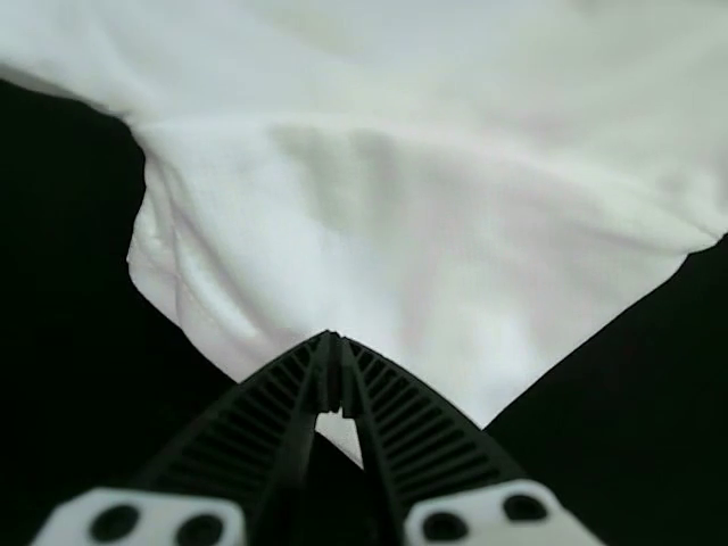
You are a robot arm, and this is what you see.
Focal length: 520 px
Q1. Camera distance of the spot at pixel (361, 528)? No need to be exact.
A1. 0.17m, roughly.

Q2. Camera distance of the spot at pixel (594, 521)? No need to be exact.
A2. 0.17m, roughly.

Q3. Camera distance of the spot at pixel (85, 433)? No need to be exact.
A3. 0.17m, roughly.

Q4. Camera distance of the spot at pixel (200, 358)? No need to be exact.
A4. 0.16m, roughly.

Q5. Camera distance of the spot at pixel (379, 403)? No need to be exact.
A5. 0.10m, roughly.

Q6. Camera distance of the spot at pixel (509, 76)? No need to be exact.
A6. 0.13m, roughly.

